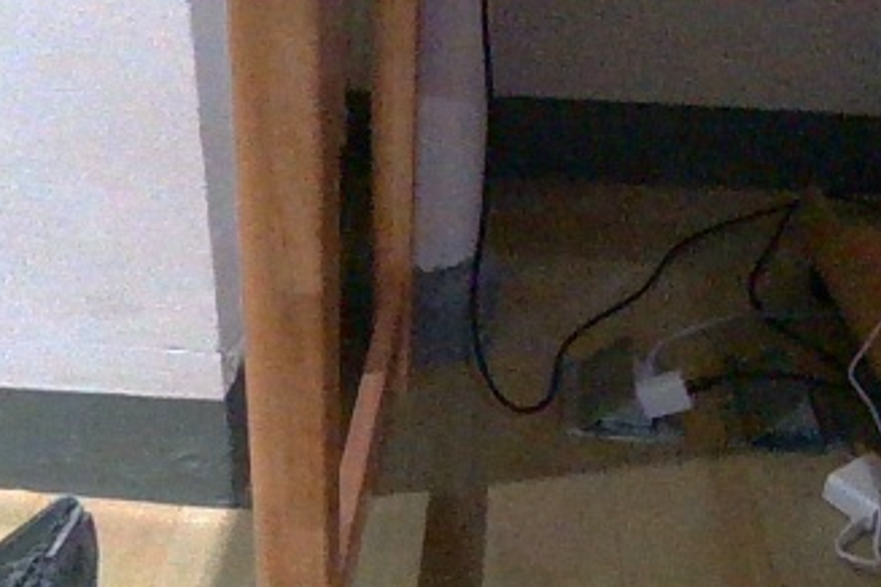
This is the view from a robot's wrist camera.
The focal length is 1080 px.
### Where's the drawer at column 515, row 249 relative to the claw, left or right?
No drawer in view, so I can't say.

### Sideways distance, fingertips to the desk leg at column 270, row 257? In millimeters, please.
Estimate: 71 millimetres left.

